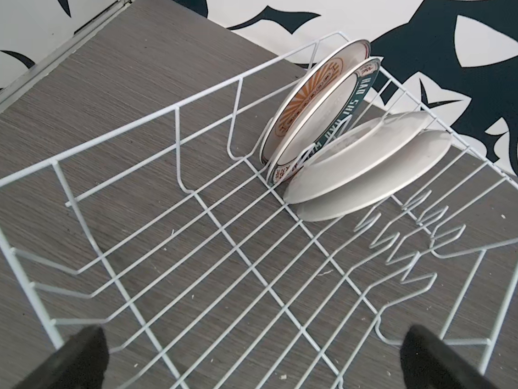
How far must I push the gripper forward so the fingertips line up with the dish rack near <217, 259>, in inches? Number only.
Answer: 8.0
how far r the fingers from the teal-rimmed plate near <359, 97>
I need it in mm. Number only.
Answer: 373
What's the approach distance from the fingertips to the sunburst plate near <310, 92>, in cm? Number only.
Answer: 25.5
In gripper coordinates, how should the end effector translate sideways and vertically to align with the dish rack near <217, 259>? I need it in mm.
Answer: 33 left, 148 down
